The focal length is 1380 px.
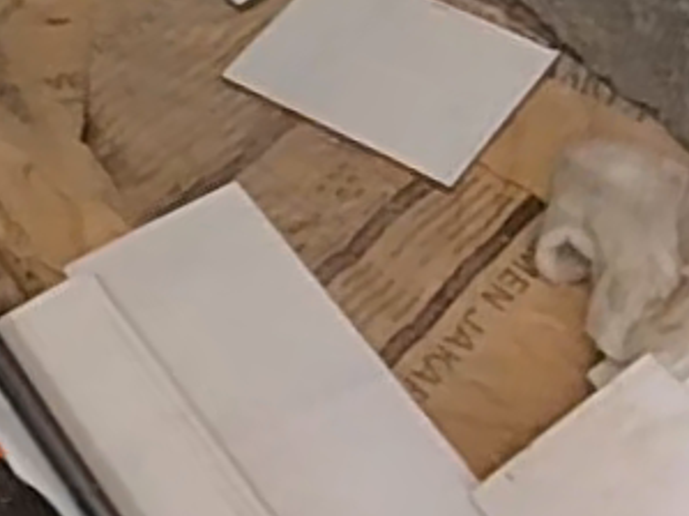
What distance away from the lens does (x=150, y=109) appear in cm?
106.8

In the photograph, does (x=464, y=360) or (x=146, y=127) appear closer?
(x=464, y=360)

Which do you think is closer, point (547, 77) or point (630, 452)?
point (630, 452)

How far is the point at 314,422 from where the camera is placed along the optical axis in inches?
34.35

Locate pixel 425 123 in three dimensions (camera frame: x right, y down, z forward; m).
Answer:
(0.061, -0.102, 1.041)

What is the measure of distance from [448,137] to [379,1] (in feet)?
0.524

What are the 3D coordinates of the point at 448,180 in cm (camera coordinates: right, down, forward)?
(7.5, -5.6, 100.0)

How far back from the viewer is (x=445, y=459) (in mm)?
863

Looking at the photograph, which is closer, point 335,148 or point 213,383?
point 213,383

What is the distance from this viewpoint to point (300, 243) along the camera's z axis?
0.987 metres

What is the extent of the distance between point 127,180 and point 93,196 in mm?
37

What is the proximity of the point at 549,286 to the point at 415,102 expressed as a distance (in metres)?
0.203

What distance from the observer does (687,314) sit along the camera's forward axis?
885 mm

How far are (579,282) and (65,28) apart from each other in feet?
1.505

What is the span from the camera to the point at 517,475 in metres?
0.855

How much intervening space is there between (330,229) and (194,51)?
0.691 ft

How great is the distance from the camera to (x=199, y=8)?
1.120 m

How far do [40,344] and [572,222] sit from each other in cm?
35.4

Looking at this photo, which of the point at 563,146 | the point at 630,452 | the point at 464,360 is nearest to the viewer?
the point at 630,452

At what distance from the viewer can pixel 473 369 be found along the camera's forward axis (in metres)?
0.924

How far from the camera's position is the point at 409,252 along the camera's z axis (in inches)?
38.26

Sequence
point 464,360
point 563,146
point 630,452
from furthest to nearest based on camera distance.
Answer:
point 563,146, point 464,360, point 630,452

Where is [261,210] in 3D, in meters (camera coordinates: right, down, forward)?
(-0.060, -0.034, 0.995)
